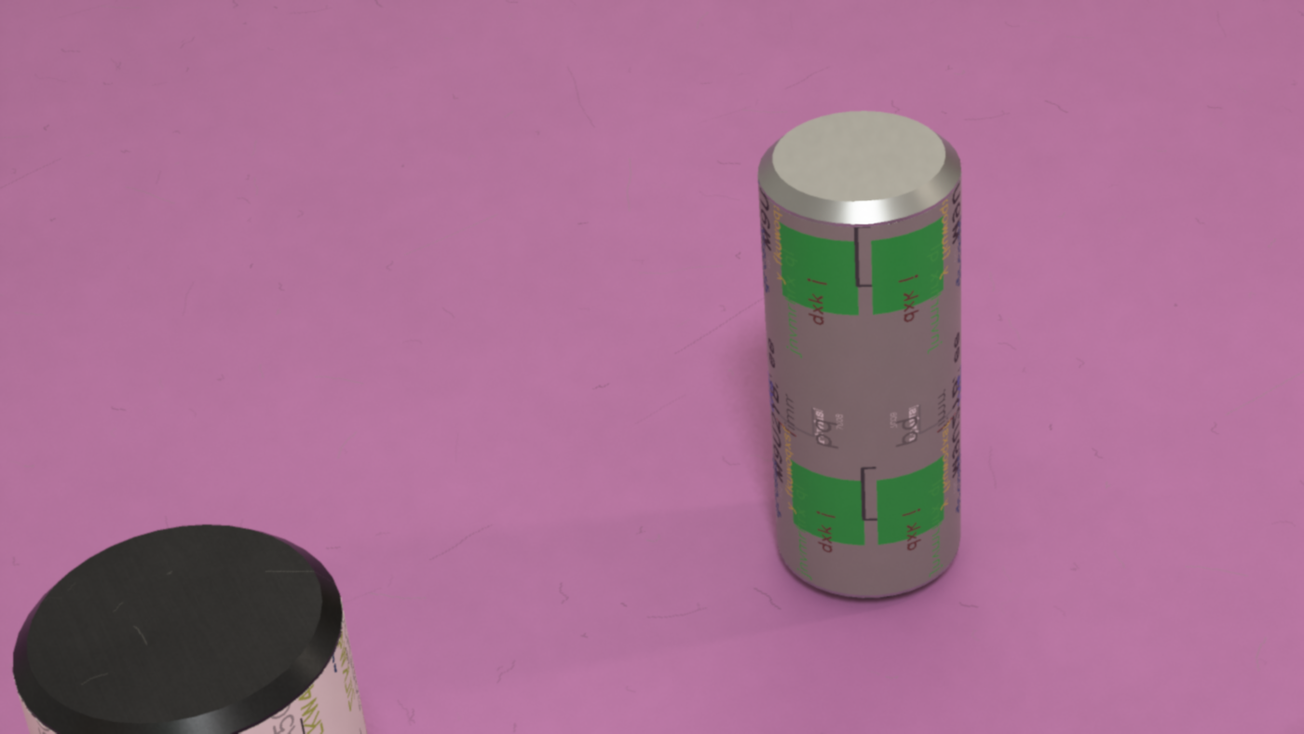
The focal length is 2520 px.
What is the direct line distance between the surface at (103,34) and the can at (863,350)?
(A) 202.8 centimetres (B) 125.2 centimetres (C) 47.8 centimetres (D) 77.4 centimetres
C
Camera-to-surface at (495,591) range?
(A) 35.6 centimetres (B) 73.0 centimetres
B
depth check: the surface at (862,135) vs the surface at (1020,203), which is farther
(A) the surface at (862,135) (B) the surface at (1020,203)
B
